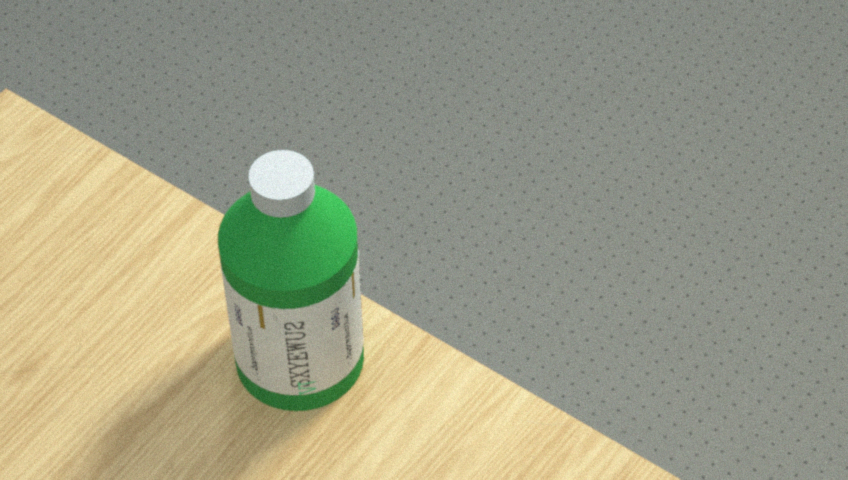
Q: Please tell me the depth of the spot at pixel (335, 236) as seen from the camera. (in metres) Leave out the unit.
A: 0.93
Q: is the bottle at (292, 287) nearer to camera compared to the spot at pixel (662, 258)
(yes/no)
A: yes
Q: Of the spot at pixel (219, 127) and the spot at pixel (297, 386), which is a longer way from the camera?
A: spot at pixel (219, 127)
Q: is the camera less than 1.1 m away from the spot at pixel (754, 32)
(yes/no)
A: no
